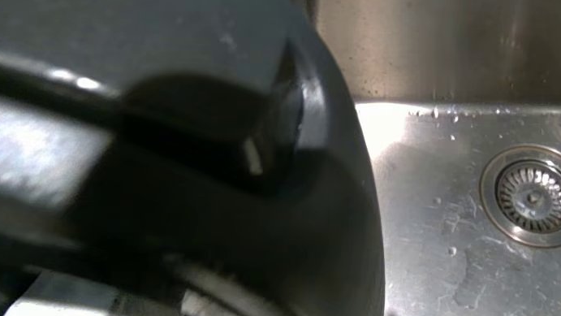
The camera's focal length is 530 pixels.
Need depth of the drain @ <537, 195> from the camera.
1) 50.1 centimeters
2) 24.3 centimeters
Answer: 1
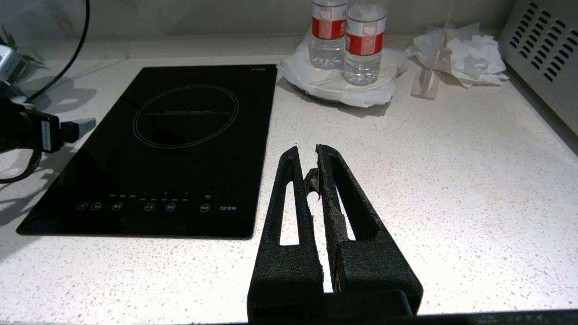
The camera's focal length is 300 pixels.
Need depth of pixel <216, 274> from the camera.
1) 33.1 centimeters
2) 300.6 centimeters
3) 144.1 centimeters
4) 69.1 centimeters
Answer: 1
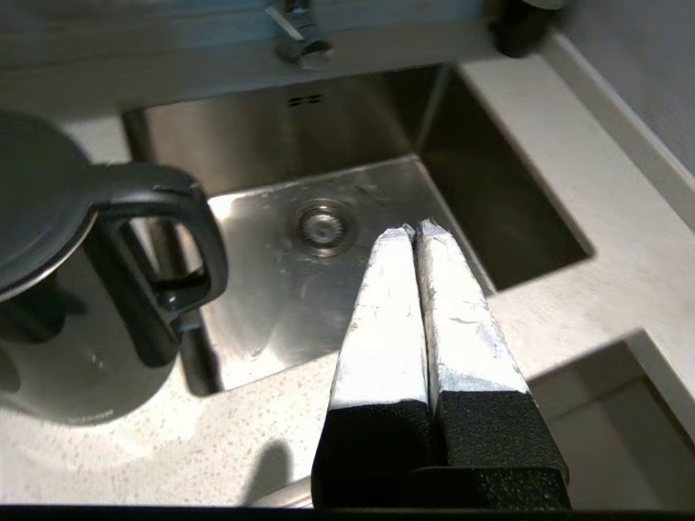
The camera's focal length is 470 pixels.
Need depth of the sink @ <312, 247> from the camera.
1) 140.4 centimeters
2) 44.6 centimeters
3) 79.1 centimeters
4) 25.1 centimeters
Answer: 3
